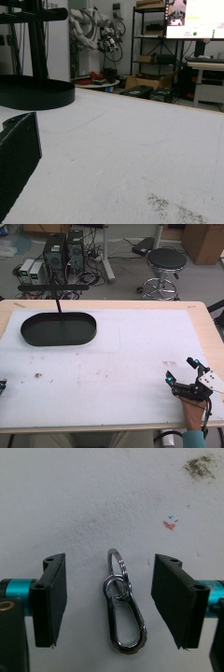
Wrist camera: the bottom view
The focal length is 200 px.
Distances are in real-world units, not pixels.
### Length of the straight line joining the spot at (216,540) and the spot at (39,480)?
13.6 cm

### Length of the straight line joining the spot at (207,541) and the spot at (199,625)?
9.1 cm

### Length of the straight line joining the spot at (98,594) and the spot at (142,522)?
6.0 cm

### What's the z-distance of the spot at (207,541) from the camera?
15.0 cm

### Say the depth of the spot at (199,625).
7.5 cm

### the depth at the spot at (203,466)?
16.2 cm

